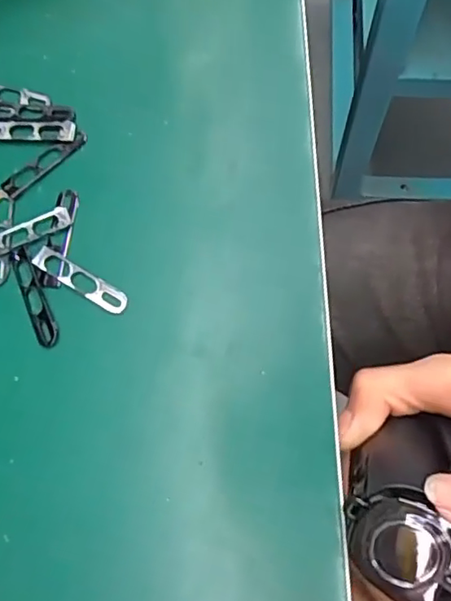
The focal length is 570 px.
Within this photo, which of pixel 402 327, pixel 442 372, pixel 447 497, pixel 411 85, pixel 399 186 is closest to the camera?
pixel 447 497

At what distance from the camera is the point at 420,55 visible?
63.3 cm

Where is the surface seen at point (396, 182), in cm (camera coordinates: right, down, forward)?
(28.0, -19.3, 92.8)

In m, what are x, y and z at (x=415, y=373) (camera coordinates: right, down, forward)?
(0.078, 0.030, 0.236)

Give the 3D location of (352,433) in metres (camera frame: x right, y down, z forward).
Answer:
(0.052, 0.054, 0.237)

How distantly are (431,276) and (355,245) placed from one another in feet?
0.19

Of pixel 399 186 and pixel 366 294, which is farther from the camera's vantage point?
pixel 399 186

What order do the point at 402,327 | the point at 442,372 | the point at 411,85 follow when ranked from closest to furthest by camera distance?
the point at 442,372 → the point at 402,327 → the point at 411,85

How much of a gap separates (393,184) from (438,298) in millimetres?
581

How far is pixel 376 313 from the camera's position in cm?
40.8

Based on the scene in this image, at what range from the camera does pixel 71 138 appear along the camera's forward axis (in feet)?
0.83

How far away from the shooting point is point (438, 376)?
0.23 m

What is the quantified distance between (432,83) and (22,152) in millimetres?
544

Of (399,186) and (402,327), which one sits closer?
(402,327)

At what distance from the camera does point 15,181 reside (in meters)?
0.25

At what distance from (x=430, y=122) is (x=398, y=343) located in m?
0.73

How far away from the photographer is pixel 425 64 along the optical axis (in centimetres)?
63.2

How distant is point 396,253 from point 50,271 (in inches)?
10.18

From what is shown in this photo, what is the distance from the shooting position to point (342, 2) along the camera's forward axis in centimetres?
102.5

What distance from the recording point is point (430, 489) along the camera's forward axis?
18.9 centimetres

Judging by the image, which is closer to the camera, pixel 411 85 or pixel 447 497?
pixel 447 497

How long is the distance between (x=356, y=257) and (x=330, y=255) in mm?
19

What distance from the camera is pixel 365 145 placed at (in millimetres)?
886
